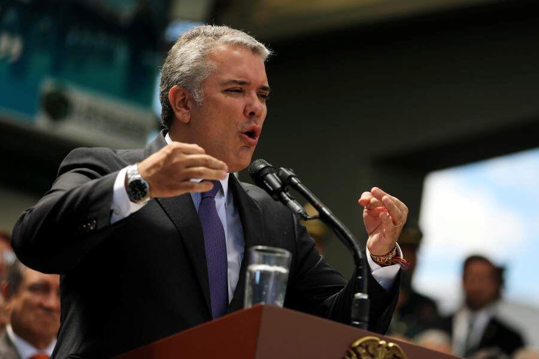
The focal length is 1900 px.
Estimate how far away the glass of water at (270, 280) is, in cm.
401.2
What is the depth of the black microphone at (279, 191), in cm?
465.2
